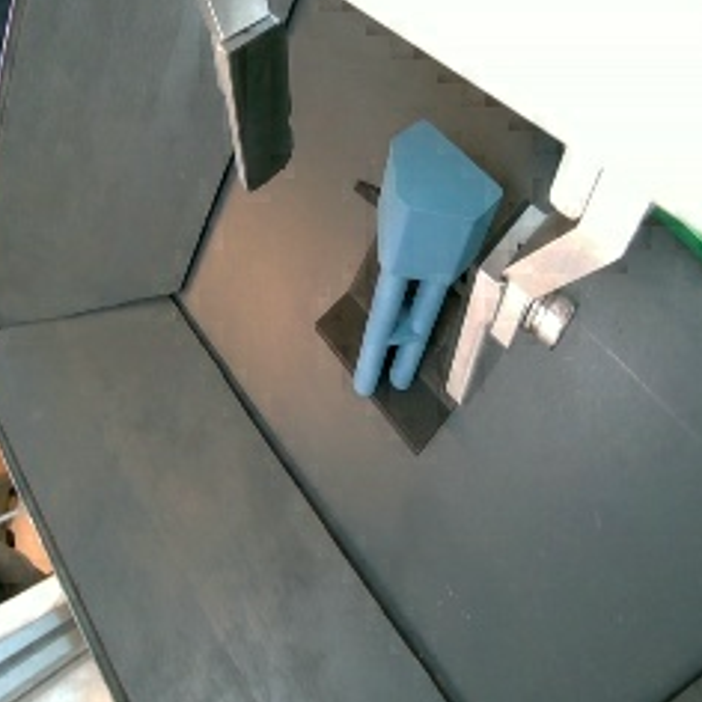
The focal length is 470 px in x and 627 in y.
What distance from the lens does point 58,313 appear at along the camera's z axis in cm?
51.7

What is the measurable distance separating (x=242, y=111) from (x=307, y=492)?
36.0cm

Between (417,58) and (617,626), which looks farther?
(417,58)

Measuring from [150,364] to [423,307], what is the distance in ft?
1.067

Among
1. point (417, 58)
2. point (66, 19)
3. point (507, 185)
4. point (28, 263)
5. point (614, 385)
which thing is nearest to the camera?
point (614, 385)

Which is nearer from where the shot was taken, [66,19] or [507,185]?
[507,185]

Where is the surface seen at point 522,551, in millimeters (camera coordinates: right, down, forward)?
(134, 118, 368)

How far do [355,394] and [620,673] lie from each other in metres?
0.255

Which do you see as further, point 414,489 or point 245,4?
point 414,489

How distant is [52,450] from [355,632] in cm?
33.2

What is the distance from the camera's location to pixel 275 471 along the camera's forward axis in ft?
1.516

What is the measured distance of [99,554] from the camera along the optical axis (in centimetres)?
42.7

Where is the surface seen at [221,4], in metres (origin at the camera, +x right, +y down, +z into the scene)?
(-0.037, -0.075, 0.130)

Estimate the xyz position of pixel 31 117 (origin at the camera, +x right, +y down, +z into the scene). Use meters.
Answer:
(-0.309, -0.170, 0.432)

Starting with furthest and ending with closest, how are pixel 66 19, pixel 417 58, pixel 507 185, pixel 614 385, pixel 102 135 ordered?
pixel 102 135 > pixel 66 19 > pixel 417 58 > pixel 507 185 > pixel 614 385

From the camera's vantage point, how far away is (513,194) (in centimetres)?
35.1

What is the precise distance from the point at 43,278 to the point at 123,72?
200mm

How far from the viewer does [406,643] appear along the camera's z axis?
0.416m

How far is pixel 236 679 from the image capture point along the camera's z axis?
0.396 meters

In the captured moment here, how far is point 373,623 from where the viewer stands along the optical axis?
41.6cm

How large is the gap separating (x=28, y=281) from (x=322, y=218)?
13.42 inches

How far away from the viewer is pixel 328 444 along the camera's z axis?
0.447 metres

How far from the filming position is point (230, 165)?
1.570 ft
